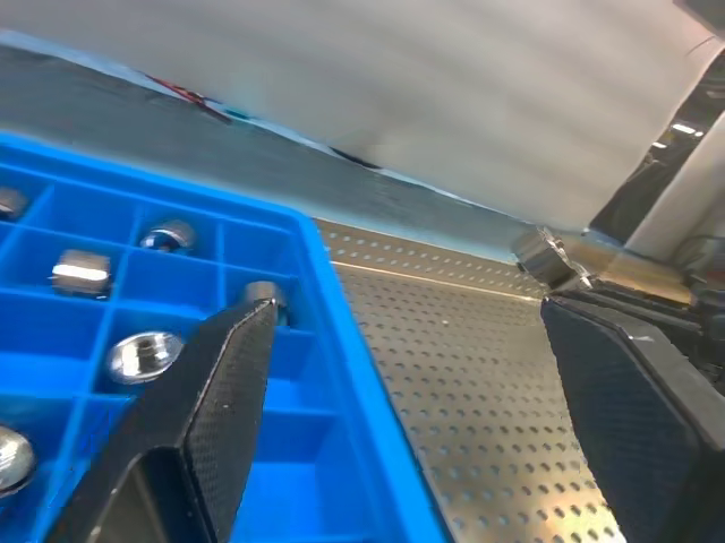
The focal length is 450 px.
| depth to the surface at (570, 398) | 0.091 m |
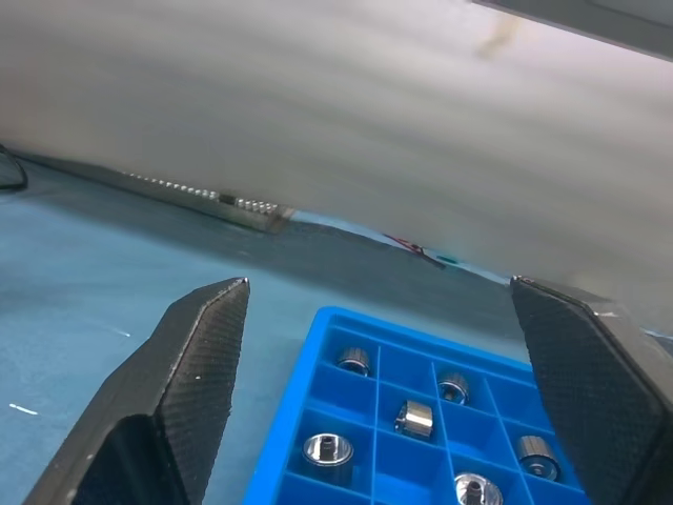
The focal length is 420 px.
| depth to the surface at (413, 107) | 0.688 m |
